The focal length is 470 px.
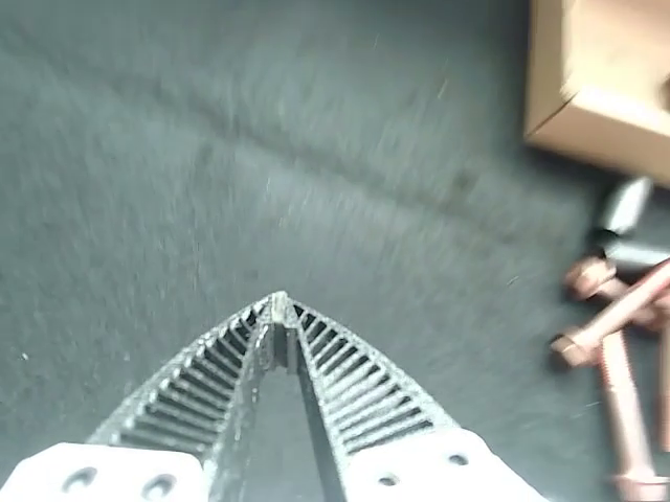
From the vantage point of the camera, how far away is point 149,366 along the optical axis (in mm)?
186

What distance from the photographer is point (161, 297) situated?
0.195m

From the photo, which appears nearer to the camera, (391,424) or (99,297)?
(391,424)

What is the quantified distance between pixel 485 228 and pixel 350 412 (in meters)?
0.174

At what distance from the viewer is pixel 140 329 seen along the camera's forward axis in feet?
0.622

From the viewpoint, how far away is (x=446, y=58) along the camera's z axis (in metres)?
0.269

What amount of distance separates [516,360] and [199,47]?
214 mm

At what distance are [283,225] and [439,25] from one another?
156 millimetres

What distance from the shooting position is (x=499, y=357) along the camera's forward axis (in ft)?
0.722

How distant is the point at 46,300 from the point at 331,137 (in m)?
0.144

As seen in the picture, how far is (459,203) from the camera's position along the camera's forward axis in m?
0.242

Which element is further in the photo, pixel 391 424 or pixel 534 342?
pixel 534 342

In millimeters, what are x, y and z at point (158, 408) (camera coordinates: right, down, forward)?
(-31, 30, 88)

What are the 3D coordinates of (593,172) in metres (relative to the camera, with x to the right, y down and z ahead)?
(0.152, -0.042, 0.270)

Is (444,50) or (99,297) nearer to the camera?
(99,297)

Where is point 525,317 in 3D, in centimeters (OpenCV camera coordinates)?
(9.7, 3.5, 23.0)

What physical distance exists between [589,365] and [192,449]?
212 mm

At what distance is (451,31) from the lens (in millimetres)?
276

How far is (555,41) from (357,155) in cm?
12.5

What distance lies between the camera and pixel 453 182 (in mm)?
245

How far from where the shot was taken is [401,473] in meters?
0.073

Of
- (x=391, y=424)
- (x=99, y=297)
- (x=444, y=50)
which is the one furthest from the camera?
(x=444, y=50)

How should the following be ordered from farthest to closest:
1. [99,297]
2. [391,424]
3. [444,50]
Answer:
[444,50]
[99,297]
[391,424]
